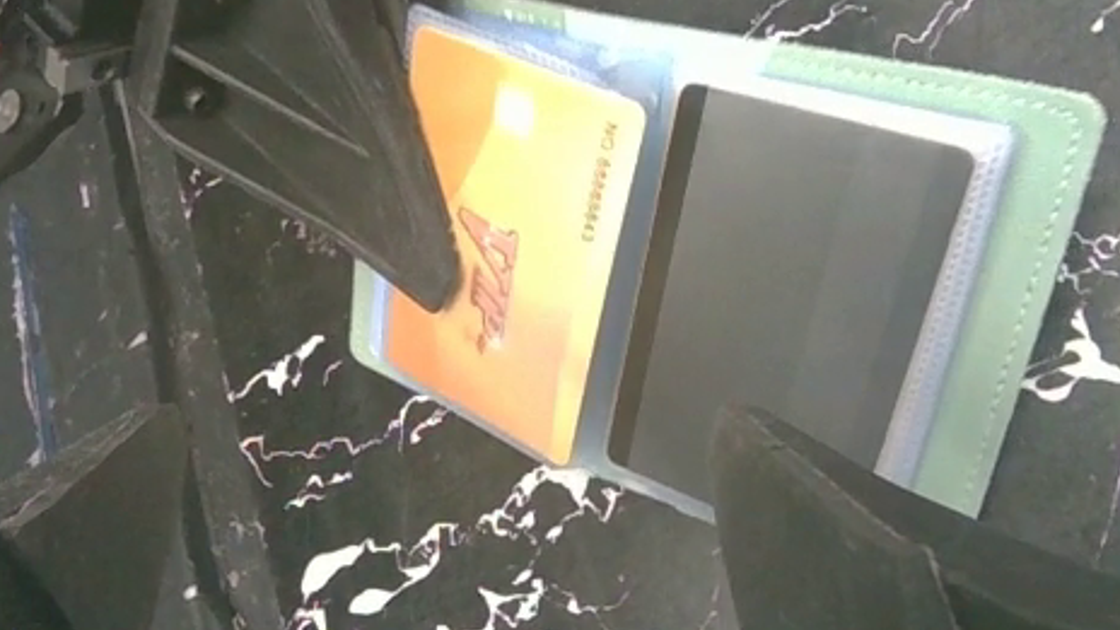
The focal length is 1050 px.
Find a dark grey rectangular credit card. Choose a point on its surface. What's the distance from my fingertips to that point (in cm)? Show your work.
Where the fingertips would meet: at (402, 415), depth ≈ 14.9 cm
Dark grey rectangular credit card: at (807, 201), depth ≈ 19.2 cm
Ahead = object depth − fingertip depth = 19.2 − 14.9 = 4.3 cm
Right of the fingertips ≈ 7.2 cm
Down from the fingertips ≈ -3.4 cm
Straight-line distance = √(ahead² + right² + down²) = √(4.3² + 7.2² + (-3.4)²) = 9.0 cm
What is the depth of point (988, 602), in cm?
7.4
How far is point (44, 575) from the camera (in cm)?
9.9
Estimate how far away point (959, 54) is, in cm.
22.6
